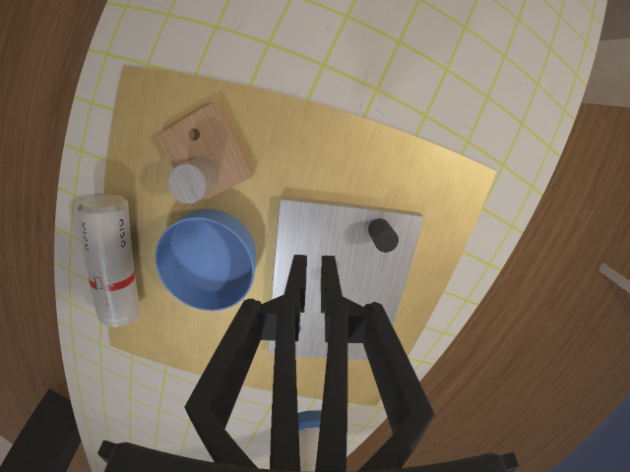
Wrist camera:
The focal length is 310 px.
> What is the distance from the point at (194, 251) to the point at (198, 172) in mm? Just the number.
109
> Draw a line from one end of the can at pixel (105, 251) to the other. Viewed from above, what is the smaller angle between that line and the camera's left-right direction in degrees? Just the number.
82
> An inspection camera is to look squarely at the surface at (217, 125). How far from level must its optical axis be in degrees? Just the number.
90
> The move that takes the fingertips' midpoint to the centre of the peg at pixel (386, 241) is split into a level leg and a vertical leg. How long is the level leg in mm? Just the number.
69
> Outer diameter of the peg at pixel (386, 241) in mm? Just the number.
21
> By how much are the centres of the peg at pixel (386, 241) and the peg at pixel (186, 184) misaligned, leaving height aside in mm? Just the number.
169
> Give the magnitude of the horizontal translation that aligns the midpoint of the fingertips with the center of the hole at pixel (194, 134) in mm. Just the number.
121
